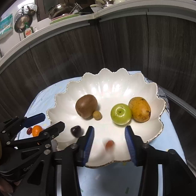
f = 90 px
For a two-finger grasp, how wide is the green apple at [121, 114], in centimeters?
4.7 cm.
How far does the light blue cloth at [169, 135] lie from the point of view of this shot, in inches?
6.9 in.
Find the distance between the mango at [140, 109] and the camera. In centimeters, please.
19.3 cm.
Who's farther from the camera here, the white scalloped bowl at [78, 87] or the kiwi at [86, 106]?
The white scalloped bowl.
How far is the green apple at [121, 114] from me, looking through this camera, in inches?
7.6 in.
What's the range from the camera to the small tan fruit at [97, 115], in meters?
0.230 m.
